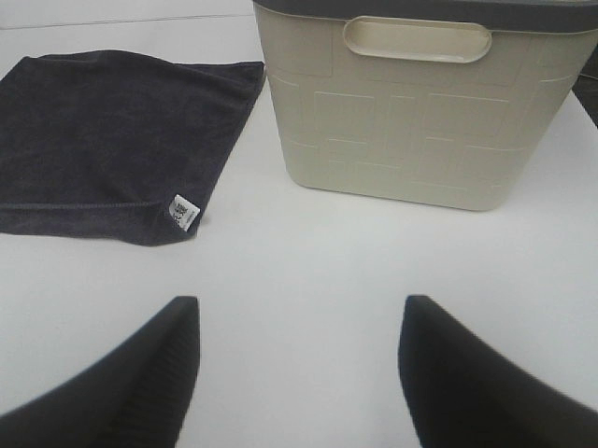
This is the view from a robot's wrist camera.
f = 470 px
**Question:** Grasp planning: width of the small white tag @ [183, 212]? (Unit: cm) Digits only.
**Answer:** 2.5

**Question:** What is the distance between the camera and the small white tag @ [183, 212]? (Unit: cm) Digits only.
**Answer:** 43.2

